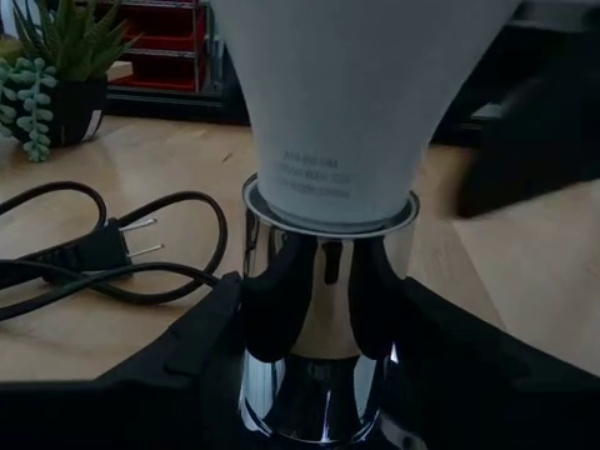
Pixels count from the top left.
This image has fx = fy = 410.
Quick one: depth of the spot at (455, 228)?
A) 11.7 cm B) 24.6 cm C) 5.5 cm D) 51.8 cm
B) 24.6 cm
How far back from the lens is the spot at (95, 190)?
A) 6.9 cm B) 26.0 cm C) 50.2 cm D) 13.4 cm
B) 26.0 cm
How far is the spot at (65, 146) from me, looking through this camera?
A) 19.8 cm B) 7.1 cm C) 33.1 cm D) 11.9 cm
C) 33.1 cm
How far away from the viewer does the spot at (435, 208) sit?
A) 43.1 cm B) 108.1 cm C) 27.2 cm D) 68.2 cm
C) 27.2 cm
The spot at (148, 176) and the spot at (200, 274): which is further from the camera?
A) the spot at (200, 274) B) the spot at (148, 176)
B) the spot at (148, 176)
